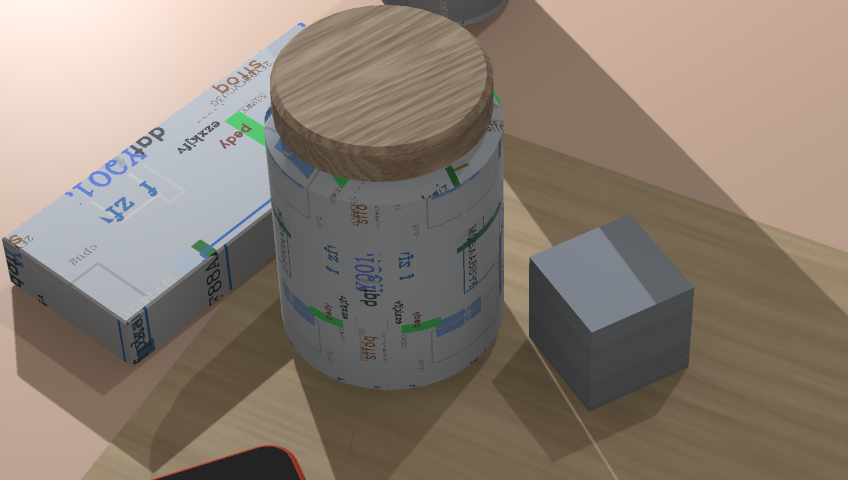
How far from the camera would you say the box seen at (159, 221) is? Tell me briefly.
The box seen at (159, 221) sits about 0.874 metres away.
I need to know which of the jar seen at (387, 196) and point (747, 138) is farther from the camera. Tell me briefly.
I'd go with point (747, 138).
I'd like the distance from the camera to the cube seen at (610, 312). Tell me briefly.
Looks like 0.817 metres.
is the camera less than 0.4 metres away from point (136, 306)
No.
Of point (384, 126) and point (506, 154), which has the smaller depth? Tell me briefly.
Pretty sure it's point (384, 126).
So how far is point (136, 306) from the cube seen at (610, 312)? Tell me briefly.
They're about 0.159 metres apart.
